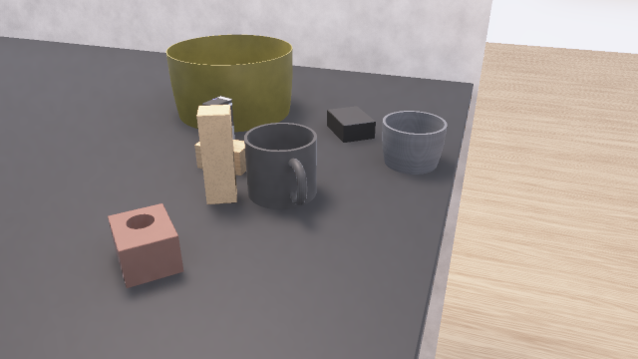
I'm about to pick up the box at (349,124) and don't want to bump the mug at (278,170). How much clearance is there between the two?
4.6 in.
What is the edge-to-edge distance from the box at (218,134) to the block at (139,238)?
2.6 in.
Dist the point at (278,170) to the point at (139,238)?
6.2 in.
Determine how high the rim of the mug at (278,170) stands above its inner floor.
2.5 in.
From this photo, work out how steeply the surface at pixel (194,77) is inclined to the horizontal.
89 degrees.
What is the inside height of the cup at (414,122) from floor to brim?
1.9 in.
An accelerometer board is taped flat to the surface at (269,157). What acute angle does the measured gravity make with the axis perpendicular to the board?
89 degrees.
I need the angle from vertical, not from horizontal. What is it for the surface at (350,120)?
88 degrees.
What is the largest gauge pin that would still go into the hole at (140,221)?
1.0 in.
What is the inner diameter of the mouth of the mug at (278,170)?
2.8 in.
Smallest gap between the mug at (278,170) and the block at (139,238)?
4.0 in.
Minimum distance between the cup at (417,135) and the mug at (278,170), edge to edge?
3.9 in.
